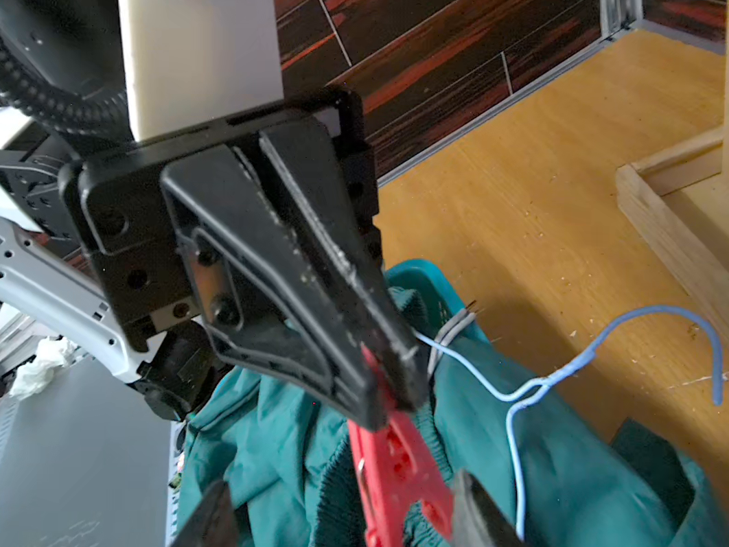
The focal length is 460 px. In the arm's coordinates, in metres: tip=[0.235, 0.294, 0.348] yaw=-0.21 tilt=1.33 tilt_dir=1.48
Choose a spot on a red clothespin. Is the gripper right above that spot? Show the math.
Red clothespin: pixel (391, 493)
Going straight down, the gripper lands at: (379, 542)
Gap right in the image ≈ 0.007 m
Gap up in the image ≈ 0.008 m
Image right, in the arm's axes = (cos(yaw), sin(yaw)) = (cos(-0.21), sin(-0.21)) = (0.978, -0.208)
Image up, in the arm's axes = (-sin(yaw), cos(yaw)) = (0.208, 0.978)
Move = gap right × image right + gap up × image up = 0.007 × (0.978, -0.208) + 0.008 × (0.208, 0.978) = (0.009, 0.006) m
Goal = tip + move = (0.235, 0.294) + (0.009, 0.006) = (0.244, 0.300) m
Length of the move = √(0.009² + 0.006²) = 0.011 m
Lined up (within 0.02 m)? 0.011 < 0.02, so yes
